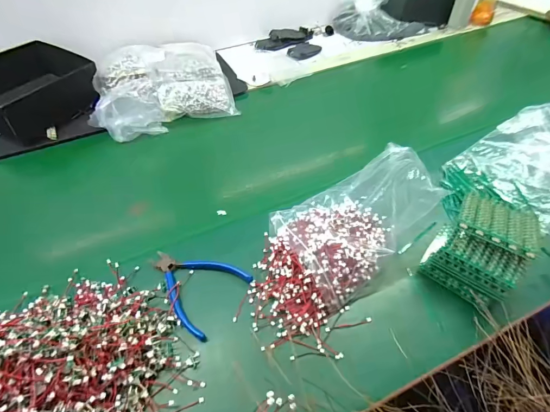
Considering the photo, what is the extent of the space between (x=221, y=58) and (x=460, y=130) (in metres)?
0.959

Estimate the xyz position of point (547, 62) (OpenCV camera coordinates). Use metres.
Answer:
(0.912, -0.482, 1.056)

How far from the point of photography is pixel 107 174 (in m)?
1.085

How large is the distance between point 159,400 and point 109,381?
0.057 meters

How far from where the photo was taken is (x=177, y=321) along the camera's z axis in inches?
15.68

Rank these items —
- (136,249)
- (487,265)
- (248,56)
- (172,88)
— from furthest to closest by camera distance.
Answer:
(136,249) > (248,56) > (172,88) > (487,265)

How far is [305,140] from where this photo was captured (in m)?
1.049

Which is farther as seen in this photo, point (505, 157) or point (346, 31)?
point (346, 31)

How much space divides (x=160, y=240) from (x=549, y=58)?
5.018 feet

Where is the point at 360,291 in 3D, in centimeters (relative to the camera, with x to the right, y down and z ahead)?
(11.5, 11.5, 42.5)

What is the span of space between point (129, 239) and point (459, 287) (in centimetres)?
113.1

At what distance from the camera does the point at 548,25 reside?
3.294ft

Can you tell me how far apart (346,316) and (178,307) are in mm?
215

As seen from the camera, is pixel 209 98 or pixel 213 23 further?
pixel 213 23

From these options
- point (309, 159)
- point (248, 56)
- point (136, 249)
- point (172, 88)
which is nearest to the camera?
point (172, 88)

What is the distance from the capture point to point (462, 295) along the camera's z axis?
0.407 metres

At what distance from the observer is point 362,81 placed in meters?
0.946

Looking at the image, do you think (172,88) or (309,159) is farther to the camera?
(309,159)

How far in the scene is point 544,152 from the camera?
53.6 cm

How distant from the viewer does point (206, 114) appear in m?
0.743

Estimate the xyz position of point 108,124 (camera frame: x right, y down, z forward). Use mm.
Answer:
(-346, -170, 658)

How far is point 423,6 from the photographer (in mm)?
943

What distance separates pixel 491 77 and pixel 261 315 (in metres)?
1.258
